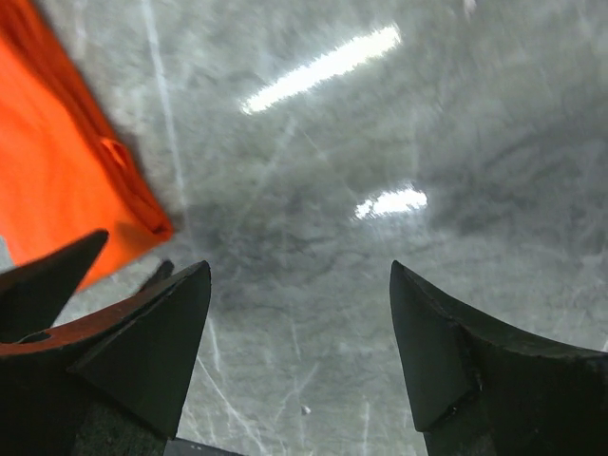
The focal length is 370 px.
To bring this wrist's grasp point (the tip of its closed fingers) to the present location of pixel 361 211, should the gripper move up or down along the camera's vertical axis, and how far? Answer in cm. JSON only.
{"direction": "up", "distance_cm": 2.6}

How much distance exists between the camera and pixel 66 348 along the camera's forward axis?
0.067 m

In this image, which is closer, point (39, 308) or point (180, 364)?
point (180, 364)

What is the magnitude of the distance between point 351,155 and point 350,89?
0.093 feet

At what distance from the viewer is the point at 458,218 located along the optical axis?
0.160m

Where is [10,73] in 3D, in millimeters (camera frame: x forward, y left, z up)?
(228, 186, 94)

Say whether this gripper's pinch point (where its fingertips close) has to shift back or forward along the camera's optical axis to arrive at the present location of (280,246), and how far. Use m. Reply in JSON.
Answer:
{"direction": "forward", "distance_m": 0.066}

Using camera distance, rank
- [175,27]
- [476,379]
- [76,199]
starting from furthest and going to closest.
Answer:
[76,199] > [175,27] > [476,379]

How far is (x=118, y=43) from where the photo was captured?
0.208 m

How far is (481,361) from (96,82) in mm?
258

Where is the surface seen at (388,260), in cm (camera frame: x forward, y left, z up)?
(18.5, -3.8, -1.7)

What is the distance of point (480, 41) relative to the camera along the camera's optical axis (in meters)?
0.129

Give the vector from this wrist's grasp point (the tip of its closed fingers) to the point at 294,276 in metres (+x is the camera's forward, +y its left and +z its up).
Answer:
(0.070, 0.005, -0.011)

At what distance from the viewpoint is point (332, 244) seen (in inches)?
7.76

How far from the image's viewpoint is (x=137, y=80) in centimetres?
21.3

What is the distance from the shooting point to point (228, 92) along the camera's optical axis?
187 mm

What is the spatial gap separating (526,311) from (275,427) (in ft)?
0.741

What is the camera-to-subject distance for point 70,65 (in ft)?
0.753

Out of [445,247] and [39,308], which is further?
[39,308]

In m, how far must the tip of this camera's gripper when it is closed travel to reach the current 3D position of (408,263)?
0.061

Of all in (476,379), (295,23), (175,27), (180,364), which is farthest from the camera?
(175,27)

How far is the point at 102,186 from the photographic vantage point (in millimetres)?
235

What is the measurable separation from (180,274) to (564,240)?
145mm

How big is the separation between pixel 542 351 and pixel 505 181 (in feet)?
0.325

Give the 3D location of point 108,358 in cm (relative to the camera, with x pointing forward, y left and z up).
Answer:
(7.7, 4.2, -2.8)

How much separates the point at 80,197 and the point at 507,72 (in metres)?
0.261
